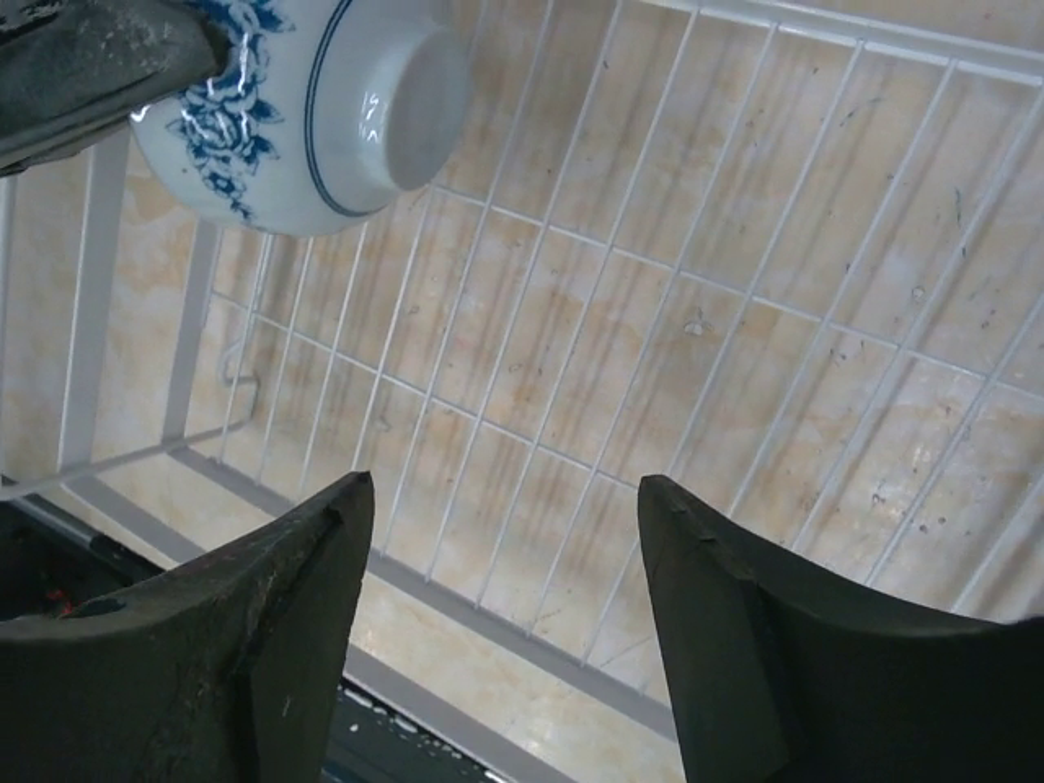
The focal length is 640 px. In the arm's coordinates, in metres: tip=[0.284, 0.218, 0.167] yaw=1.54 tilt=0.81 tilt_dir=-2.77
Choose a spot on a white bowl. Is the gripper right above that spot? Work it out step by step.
White bowl: pixel (331, 115)
Spot straight below the gripper: (638, 397)
Gap right in the picture ≈ -0.055 m
Gap up in the picture ≈ 0.090 m
Picture right, in the arm's axes = (cos(yaw), sin(yaw)) = (cos(1.54), sin(1.54)) = (0.031, 1.000)
Picture up, in the arm's axes = (-sin(yaw), cos(yaw)) = (-1.000, 0.031)
Move = gap right * picture right + gap up * picture up = -0.055 * (0.031, 1.000) + 0.090 * (-1.000, 0.031) = (-0.092, -0.052) m
Target = tip + move = (0.284, 0.218) + (-0.092, -0.052) = (0.192, 0.166) m
Distance to move = sqrt((-0.092)^2 + (-0.052)^2) = 0.106 m
Lined up (within 0.02 m)? 0.106 >= 0.02, so no
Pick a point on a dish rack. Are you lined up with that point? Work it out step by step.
Dish rack: pixel (770, 305)
Spot straight below the gripper: (638, 397)
Gap right in the picture ≈ 0.054 m
Gap up in the picture ≈ 0.043 m
Picture right, in the arm's axes = (cos(yaw), sin(yaw)) = (cos(1.54), sin(1.54)) = (0.031, 1.000)
Picture up, in the arm's axes = (-sin(yaw), cos(yaw)) = (-1.000, 0.031)
Move = gap right * picture right + gap up * picture up = 0.054 * (0.031, 1.000) + 0.043 * (-1.000, 0.031) = (-0.041, 0.055) m
Target = tip + move = (0.284, 0.218) + (-0.041, 0.055) = (0.243, 0.273) m
Distance to move = sqrt((-0.041)^2 + 0.055^2) = 0.069 m
Lined up (within 0.02 m)? 0.069 >= 0.02, so no
